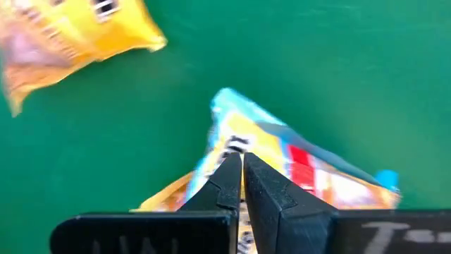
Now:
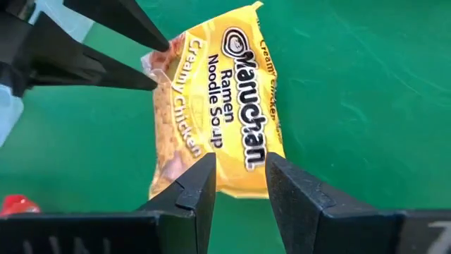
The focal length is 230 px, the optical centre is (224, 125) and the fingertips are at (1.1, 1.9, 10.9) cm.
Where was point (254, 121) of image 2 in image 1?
out of view
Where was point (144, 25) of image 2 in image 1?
out of view
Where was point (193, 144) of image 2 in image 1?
[24, 7]
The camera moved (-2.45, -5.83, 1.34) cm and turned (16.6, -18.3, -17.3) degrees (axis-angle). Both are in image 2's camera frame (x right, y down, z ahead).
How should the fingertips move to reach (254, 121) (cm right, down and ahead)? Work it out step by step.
In image 1: out of view, so can't triangulate
Estimated depth ~ 14.8 cm
Right of the camera = (x - centre x) * depth / focal length = (254 - 224) * 14.8 / 230 = 1.9 cm
Down from the camera = (y - centre y) * depth / focal length = (121 - 125) * 14.8 / 230 = -0.3 cm
Offset = (right, down, depth) - fingertips = (1.9, -0.3, 14.8) - (1.1, 1.9, 10.9) = (0.8, -2.2, 3.9) cm
Between the fingers? no
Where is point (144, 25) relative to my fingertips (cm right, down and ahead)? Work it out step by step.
In image 1: out of view, so can't triangulate
Estimated depth ~ 15.9 cm
Right of the camera = (x - centre x) * depth / focal length = (144 - 224) * 15.9 / 230 = -5.5 cm
Down from the camera = (y - centre y) * depth / focal length = (25 - 125) * 15.9 / 230 = -6.9 cm
Offset = (right, down, depth) - fingertips = (-5.5, -6.9, 15.9) - (1.1, 1.9, 10.9) = (-6.6, -8.8, 5.0) cm
Between the fingers? no
